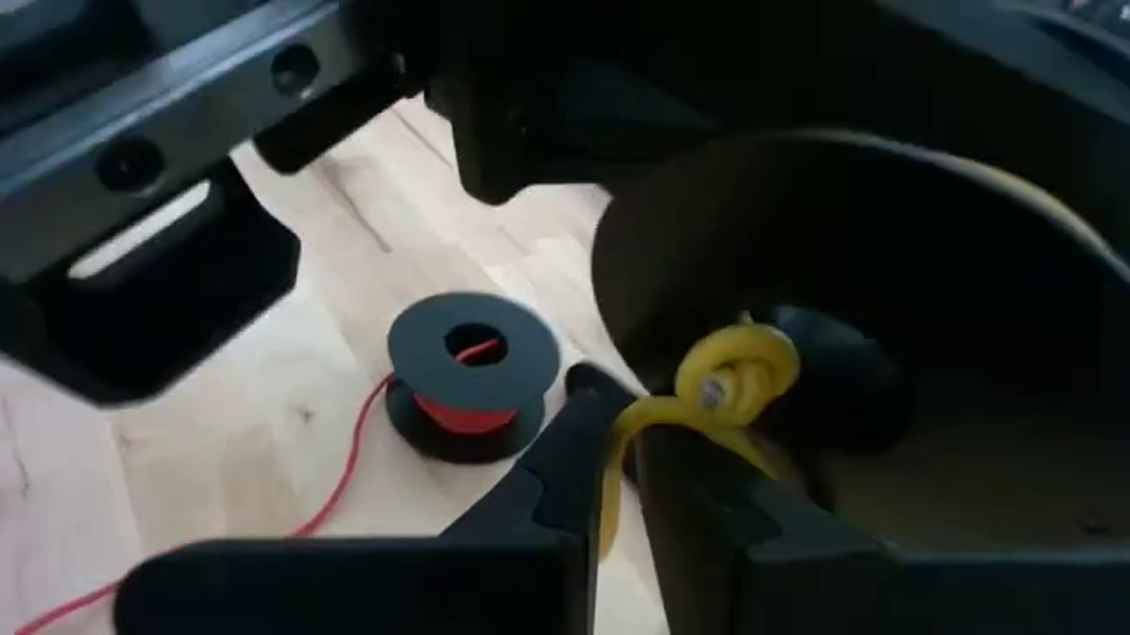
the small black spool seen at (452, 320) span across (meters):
0.057
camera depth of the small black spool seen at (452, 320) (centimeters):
23.3
